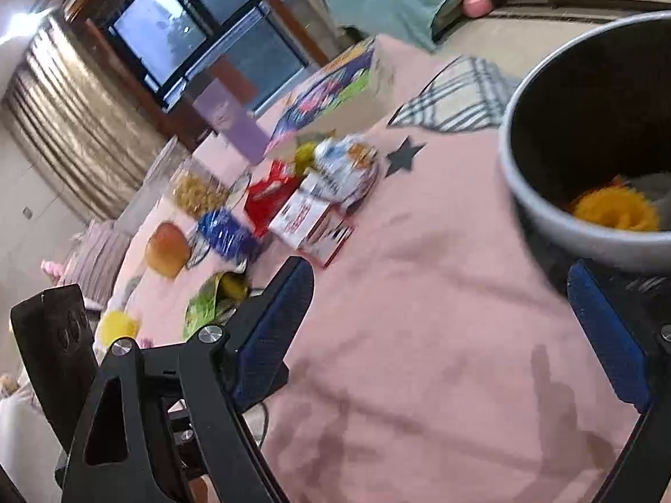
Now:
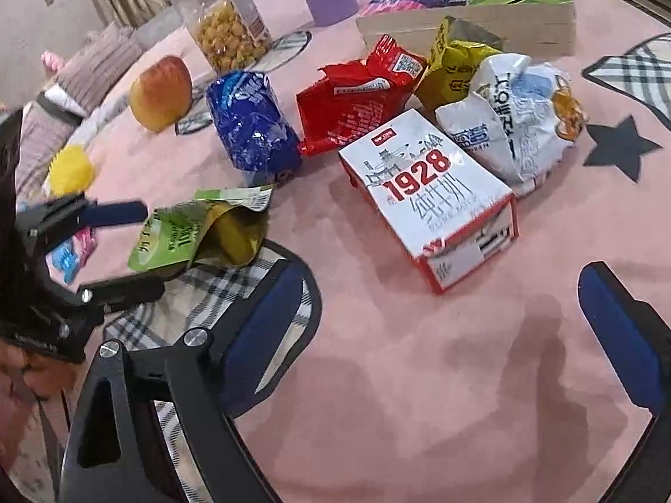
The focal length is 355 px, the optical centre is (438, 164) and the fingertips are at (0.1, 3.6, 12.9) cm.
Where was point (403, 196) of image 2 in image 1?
[294, 231]
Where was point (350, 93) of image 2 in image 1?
[264, 196]
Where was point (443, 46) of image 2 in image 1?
[296, 154]
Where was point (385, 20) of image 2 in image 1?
[278, 149]
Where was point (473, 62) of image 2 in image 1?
[312, 154]
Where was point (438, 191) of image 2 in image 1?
[306, 222]
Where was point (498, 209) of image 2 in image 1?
[325, 218]
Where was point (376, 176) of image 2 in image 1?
[284, 229]
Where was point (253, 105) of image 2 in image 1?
[223, 225]
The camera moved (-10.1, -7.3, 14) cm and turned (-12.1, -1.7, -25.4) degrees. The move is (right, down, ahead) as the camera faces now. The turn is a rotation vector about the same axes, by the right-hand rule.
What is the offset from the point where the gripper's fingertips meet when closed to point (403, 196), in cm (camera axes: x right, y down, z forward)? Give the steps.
In image 1: (294, 231)
Lens distortion: small
Corrected for the turn = (294, 231) rotated by (12.1, 1.7, 25.4) degrees = (307, 92)
Shift in y = 92 - 196 = -104 px
Pixels from centre = 92 - 164 = -72 px
Depth = (focal length × move down - pixels from centre × move ahead) / shift = (355 × (-7.3) - (-72) × 14) / (-104) = (-2591.5 - (-1008)) / (-104) = -1583.5 / (-104) = 15.2 cm
Right of the camera = (x - centre x) × depth / focal length = (403 - 438) × 15.2 / 355 = -1.5 cm
Down from the camera = (y - centre y) × depth / focal length = (196 - 164) × 15.2 / 355 = 1.4 cm
Offset = (right, down, depth) - fingertips = (-1.5, 1.4, 15.2) - (0.1, 3.6, 12.9) = (-1.6, -2.2, 2.3) cm
Between the fingers? no
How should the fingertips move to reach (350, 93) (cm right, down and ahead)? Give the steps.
In image 1: (264, 196)
Lens distortion: too large to triangulate
Depth ≈ 19.0 cm
Right of the camera = (x - centre x) × depth / focal length = (350 - 438) × 19.0 / 355 = -4.7 cm
Down from the camera = (y - centre y) × depth / focal length = (93 - 164) × 19.0 / 355 = -3.8 cm
Offset = (right, down, depth) - fingertips = (-4.7, -3.8, 19.0) - (0.1, 3.6, 12.9) = (-4.8, -7.4, 6.1) cm
Between the fingers? no
